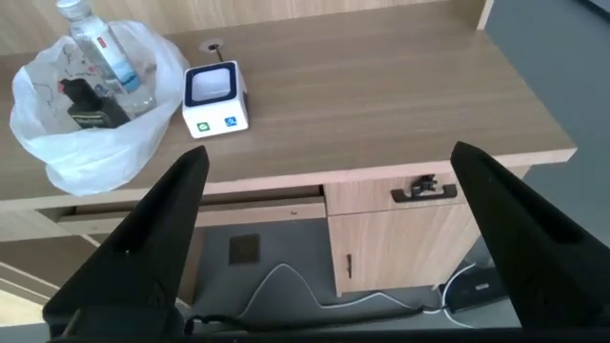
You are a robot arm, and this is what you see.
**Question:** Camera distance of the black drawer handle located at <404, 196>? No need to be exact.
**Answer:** I'd estimate 21 in.

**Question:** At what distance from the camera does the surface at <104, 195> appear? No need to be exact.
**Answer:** The surface at <104, 195> sits about 19 in away.

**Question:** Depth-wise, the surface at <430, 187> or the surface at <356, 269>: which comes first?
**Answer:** The surface at <430, 187>, by the look of it.

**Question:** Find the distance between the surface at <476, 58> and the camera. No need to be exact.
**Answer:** Its depth is about 23 in.

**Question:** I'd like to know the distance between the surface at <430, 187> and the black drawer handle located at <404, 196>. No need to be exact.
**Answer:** Best guess: 2 in.

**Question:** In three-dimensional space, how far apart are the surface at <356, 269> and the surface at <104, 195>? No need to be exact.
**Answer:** Close to 25 in.

